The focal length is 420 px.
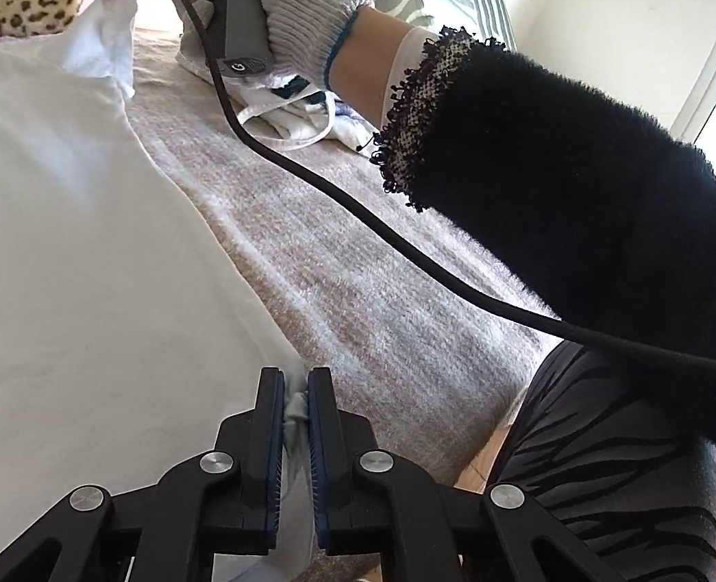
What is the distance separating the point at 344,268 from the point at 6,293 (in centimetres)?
18.0

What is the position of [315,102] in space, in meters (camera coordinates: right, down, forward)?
(-0.033, -0.160, 0.331)

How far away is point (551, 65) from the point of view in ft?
4.117

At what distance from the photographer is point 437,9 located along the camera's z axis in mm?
702

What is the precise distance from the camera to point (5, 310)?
0.122 m

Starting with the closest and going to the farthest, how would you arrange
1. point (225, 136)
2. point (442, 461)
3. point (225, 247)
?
point (442, 461) → point (225, 247) → point (225, 136)

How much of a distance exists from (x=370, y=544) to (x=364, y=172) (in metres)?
0.319

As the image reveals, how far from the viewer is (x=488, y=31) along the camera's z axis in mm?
912

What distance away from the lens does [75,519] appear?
51 mm

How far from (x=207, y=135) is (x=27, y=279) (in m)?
0.193

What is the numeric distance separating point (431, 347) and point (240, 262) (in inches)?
4.49

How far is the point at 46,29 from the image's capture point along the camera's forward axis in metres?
0.337

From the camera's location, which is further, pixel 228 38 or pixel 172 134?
pixel 172 134

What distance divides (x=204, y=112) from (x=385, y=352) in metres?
0.250

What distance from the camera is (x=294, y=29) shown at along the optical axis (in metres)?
0.195

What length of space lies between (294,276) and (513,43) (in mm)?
1186

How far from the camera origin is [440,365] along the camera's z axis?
0.747 ft

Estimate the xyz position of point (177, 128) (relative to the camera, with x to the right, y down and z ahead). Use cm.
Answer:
(-13.3, -12.2, 27.8)

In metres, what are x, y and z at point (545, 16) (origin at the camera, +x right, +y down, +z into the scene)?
(0.723, -0.967, 1.180)

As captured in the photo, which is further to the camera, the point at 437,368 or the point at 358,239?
the point at 358,239

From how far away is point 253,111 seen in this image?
31.6 cm

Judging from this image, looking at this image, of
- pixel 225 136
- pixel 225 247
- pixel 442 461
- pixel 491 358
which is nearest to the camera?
pixel 442 461

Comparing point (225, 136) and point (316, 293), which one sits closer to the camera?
point (316, 293)
